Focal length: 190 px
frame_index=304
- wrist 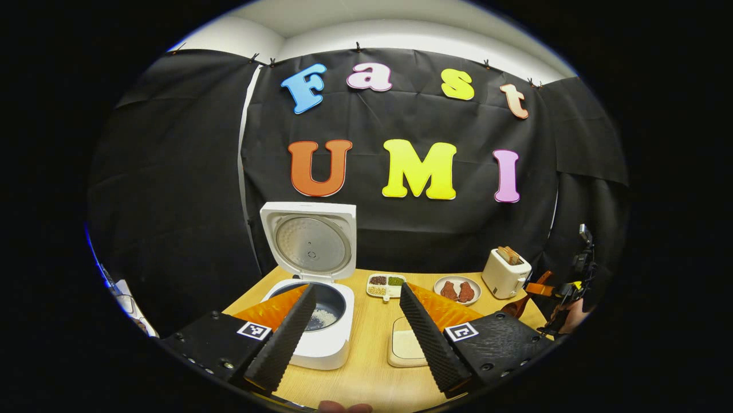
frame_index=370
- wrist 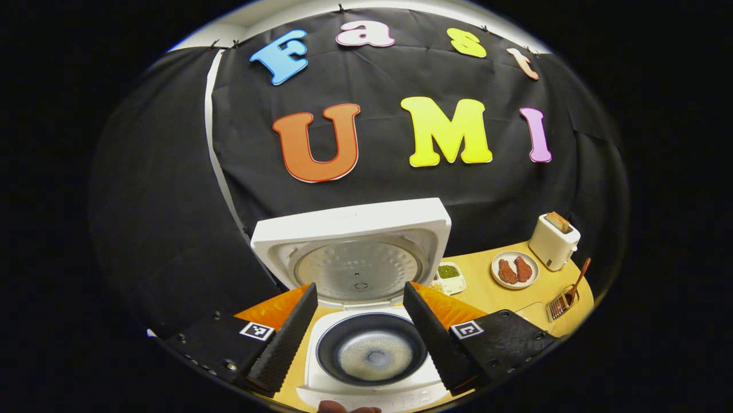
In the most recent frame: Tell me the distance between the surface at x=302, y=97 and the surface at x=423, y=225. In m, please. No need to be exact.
0.62 meters.
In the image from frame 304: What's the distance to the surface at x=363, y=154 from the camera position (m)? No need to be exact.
0.76 meters.
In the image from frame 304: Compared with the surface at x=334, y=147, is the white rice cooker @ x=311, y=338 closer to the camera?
Yes.
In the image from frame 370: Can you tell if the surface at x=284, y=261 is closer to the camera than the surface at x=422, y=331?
No.
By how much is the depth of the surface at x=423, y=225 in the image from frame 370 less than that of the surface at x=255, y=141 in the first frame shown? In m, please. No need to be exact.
0.59 meters.
